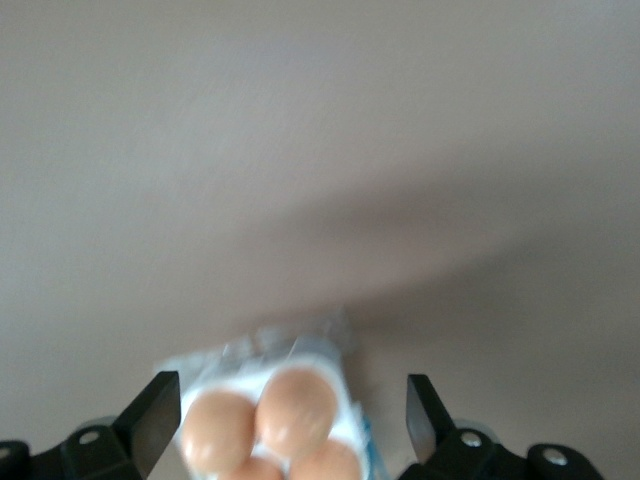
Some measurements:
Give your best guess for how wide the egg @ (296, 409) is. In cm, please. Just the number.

3.9

